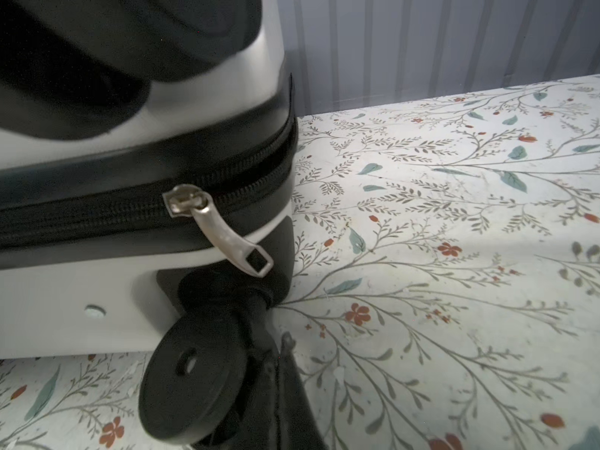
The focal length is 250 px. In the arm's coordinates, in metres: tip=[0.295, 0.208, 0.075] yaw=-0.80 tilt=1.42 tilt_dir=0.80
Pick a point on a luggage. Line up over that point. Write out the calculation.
Luggage: pixel (113, 150)
Spot straight below the gripper: (299, 428)
Gap right in the image ≈ -0.041 m
Gap up in the image ≈ 0.034 m
Image right, in the arm's axes = (cos(yaw), sin(yaw)) = (cos(-0.80), sin(-0.80)) = (0.697, -0.717)
Image up, in the arm's axes = (-sin(yaw), cos(yaw)) = (0.717, 0.697)
Move = gap right · image right + gap up · image up = -0.041 · (0.697, -0.717) + 0.034 · (0.717, 0.697) = (-0.004, 0.053) m
Goal = tip + move = (0.295, 0.208) + (-0.004, 0.053) = (0.291, 0.261) m
Distance to move = √((-0.004)² + 0.053²) = 0.053 m
Lined up already (within 0.02 m)? 0.053 ≥ 0.02, so no
